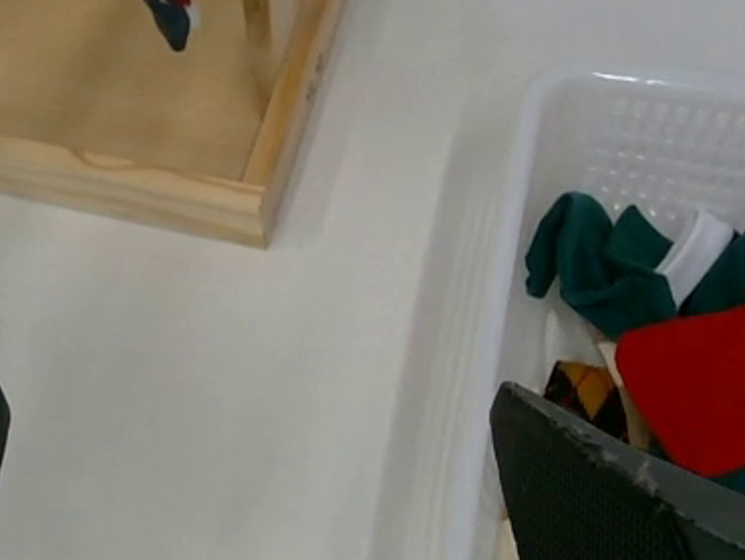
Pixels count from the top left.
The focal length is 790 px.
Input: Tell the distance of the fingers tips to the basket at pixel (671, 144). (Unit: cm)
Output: The gap is 37.8 cm.
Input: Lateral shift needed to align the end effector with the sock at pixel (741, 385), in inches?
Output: 9.2 in to the right, roughly.
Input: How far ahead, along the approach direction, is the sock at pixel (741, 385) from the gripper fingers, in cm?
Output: 12.6 cm.
